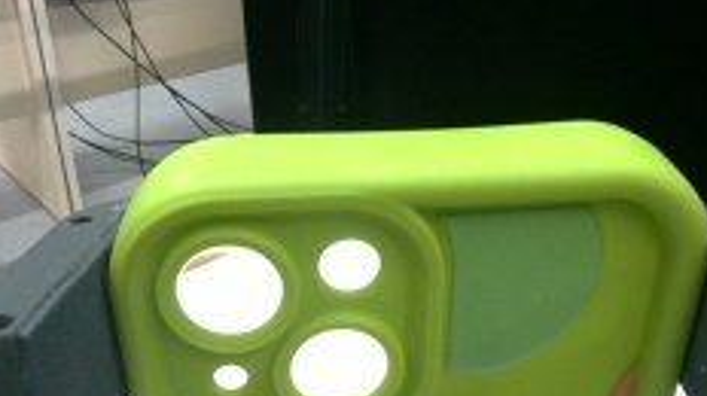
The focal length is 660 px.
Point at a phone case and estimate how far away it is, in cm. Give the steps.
Pixel: (403, 297)
Edge pixels: (120, 338), (687, 338)
Apparent size = 687 - 120 = 567 px
Physical size ≈ 7.4 cm
Depth = focal length × physical size / apparent size = 660 × 7.4 / 567 = 8.6 cm
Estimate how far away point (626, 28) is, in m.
1.054
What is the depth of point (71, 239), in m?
0.086
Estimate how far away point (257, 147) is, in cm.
8.7
